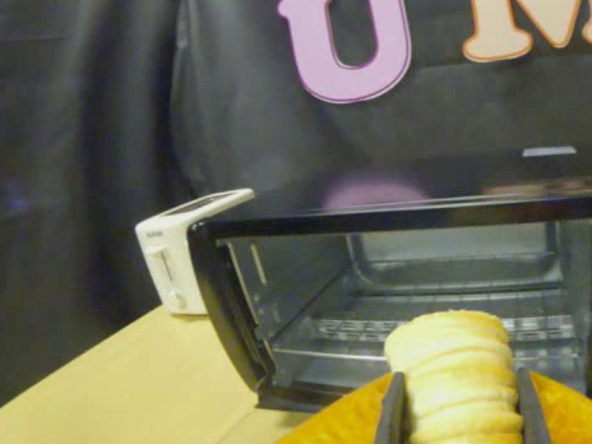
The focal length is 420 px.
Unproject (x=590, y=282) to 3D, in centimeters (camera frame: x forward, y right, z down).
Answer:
(19.9, 16.9, 4.4)

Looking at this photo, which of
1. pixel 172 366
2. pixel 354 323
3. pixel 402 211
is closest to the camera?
pixel 402 211

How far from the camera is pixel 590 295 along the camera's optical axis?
0.659ft

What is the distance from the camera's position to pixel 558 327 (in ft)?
0.93

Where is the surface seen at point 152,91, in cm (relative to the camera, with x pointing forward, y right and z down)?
(96.2, -38.8, -35.1)

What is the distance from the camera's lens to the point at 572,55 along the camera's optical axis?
0.52m

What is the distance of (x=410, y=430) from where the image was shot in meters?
0.12

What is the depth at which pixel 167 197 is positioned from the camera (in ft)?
3.38

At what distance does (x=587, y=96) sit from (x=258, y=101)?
660 millimetres

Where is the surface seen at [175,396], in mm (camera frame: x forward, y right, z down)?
(426, -156, 215)

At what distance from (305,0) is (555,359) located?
2.752 ft

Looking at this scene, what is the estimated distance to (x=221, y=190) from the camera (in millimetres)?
1021

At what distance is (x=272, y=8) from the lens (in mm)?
810

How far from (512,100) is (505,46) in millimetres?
109

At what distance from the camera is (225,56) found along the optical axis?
90.6 cm

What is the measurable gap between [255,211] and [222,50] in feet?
2.49

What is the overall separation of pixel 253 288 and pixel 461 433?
0.25 metres

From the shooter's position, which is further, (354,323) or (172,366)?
(172,366)

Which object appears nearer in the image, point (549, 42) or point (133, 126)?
point (549, 42)

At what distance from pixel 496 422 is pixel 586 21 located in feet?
2.31

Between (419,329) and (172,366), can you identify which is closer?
(419,329)

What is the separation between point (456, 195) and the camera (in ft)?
0.74

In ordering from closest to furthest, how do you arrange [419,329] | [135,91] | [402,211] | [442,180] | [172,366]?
[419,329] < [402,211] < [442,180] < [172,366] < [135,91]
